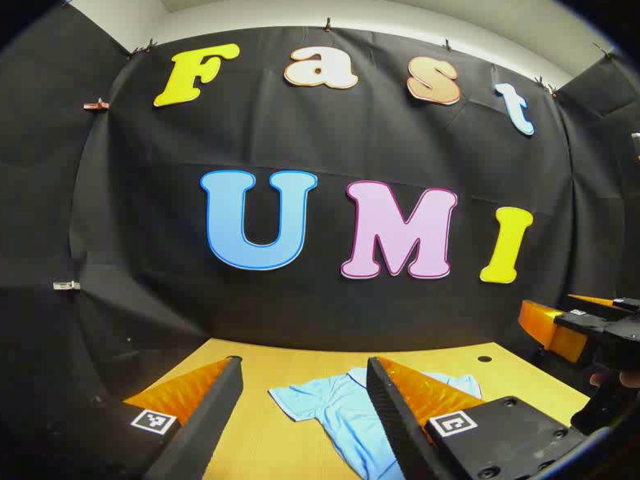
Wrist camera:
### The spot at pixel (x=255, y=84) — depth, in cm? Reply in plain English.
Estimated at 68.6 centimetres.

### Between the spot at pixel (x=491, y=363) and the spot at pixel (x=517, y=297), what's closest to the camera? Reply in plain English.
the spot at pixel (x=491, y=363)

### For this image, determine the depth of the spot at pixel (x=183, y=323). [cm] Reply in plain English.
The camera is 77.1 centimetres from the spot at pixel (x=183, y=323).

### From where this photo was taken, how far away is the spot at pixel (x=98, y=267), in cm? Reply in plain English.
I'd estimate 61.0 centimetres.

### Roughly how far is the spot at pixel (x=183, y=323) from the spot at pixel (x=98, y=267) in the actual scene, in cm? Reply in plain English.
approx 36.5 centimetres

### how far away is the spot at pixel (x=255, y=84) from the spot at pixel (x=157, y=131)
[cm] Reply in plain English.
That's roughly 35.9 centimetres.

